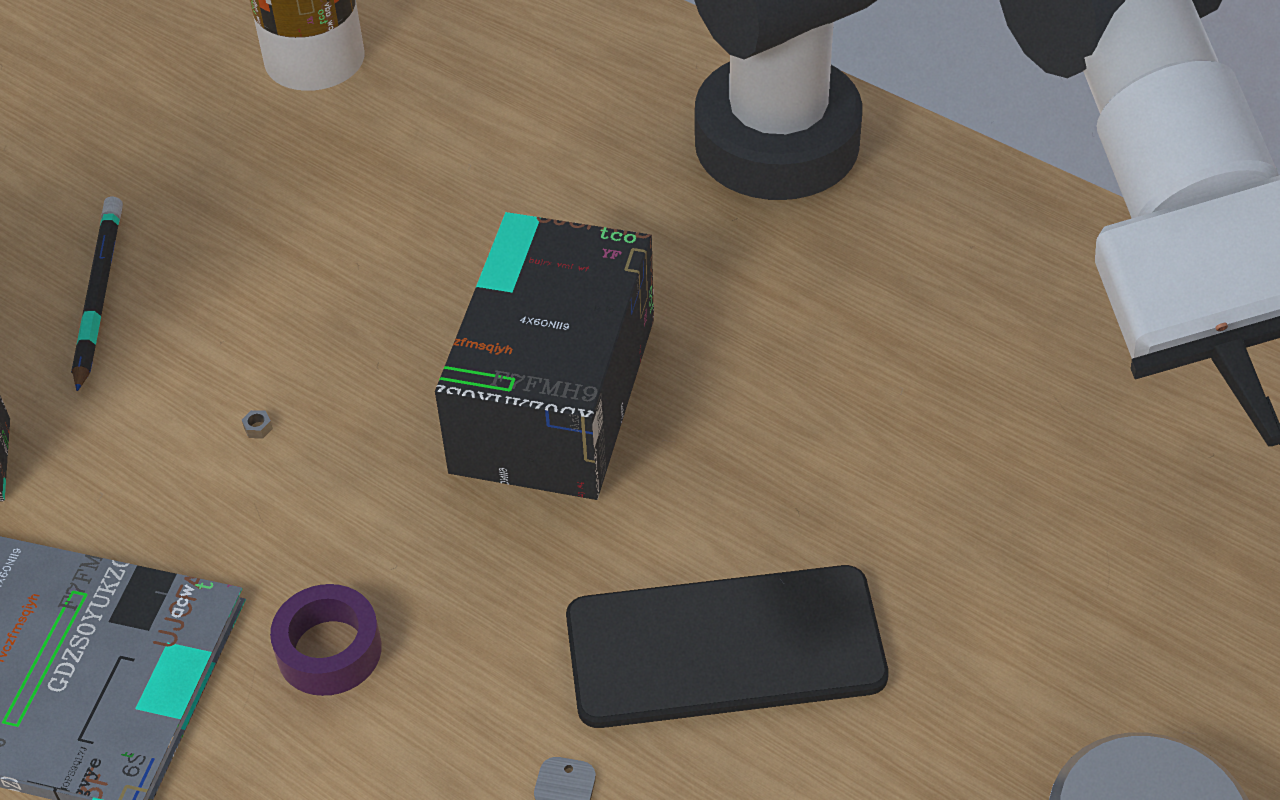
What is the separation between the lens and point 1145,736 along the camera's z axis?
2.738 feet

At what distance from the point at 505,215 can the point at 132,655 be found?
0.284 meters

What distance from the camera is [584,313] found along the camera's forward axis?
955 mm

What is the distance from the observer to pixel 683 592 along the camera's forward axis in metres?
0.919

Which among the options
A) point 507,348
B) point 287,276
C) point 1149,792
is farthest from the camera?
point 287,276

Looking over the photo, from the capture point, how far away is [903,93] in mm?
2335

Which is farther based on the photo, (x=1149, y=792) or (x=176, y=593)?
(x=176, y=593)

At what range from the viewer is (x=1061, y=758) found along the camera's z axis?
868 millimetres

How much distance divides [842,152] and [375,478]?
12.42 inches

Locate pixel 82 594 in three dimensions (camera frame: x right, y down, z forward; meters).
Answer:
(-0.261, 0.091, 0.924)

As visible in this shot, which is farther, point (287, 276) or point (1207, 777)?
point (287, 276)

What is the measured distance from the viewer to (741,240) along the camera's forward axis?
1.075 meters

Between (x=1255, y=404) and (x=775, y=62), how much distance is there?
34.7 centimetres

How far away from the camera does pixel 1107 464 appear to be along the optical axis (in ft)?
3.186

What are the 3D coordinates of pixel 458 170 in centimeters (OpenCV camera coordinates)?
(-10.2, -13.0, 111.5)

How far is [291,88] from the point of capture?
3.815 ft

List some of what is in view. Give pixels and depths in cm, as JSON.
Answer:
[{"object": "pencil", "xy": [96, 290], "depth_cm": 104.9}, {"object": "nut", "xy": [256, 418], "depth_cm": 99.9}]

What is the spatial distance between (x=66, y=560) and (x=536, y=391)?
0.780 feet
